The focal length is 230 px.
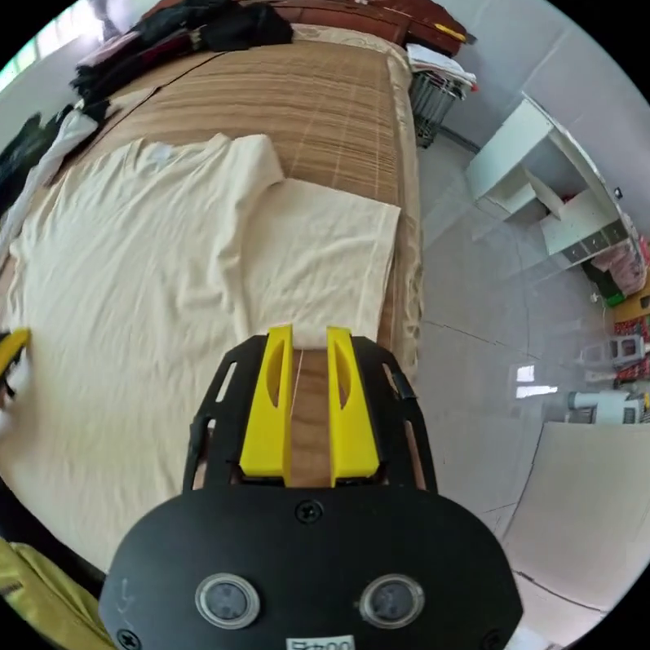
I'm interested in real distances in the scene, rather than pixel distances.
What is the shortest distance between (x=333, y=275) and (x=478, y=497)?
1441mm

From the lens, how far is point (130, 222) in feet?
0.83

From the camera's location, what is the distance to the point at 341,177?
1.072 feet

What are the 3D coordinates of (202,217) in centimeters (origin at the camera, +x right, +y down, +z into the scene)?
(-17.1, -15.4, 27.3)

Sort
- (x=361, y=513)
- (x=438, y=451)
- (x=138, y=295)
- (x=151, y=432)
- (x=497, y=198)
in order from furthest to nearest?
(x=497, y=198) → (x=438, y=451) → (x=138, y=295) → (x=151, y=432) → (x=361, y=513)

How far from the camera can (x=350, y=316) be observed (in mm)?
266

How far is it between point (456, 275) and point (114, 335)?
134.3 centimetres

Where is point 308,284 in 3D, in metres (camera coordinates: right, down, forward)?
(-0.019, -0.049, 0.271)

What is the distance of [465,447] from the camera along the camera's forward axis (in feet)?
2.97

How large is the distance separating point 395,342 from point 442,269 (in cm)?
101.5

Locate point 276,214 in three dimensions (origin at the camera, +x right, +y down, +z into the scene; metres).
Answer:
(-0.065, -0.154, 0.289)

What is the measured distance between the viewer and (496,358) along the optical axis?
1.03 metres

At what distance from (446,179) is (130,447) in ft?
6.38

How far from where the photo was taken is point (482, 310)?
42.26 inches

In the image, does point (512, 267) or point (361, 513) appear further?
point (512, 267)

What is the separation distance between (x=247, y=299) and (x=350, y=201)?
0.21 m

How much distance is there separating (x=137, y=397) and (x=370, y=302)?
12.13 inches

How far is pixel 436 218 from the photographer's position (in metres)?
1.18

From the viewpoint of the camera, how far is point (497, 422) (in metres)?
0.96

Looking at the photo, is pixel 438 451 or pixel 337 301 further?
pixel 438 451

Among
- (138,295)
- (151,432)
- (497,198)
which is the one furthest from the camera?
(497,198)

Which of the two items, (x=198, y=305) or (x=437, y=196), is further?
(x=437, y=196)

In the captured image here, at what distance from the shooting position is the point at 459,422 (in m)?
0.92
